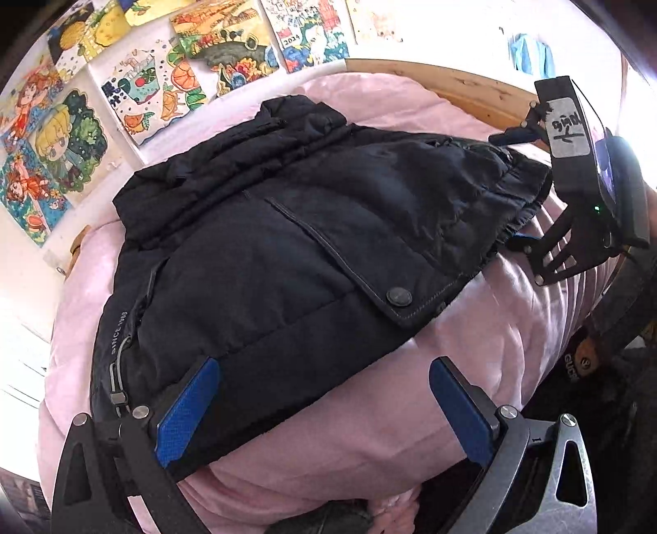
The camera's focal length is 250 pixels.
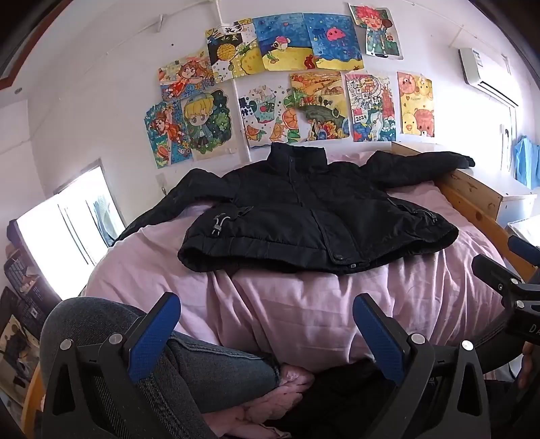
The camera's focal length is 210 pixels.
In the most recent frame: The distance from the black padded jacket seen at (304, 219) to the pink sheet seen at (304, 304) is 14.7 centimetres.
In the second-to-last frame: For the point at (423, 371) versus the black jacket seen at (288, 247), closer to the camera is the point at (423, 371).
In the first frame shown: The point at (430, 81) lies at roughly 42.8 centimetres from the camera.
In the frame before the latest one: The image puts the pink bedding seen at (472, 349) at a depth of 13.0 centimetres.
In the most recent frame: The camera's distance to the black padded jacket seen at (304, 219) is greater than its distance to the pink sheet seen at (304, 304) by 9.3 centimetres.
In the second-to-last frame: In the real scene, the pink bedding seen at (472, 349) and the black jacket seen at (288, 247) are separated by 12.8 centimetres, point to point.
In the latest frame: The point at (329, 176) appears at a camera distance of 71.2 centimetres.
